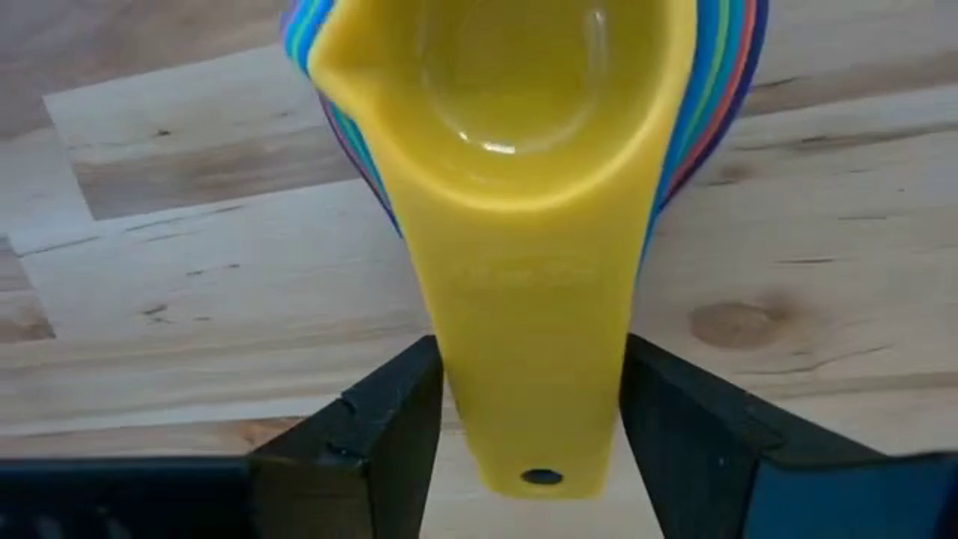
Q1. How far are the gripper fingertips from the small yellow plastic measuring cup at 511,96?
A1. It's 5.5 cm.

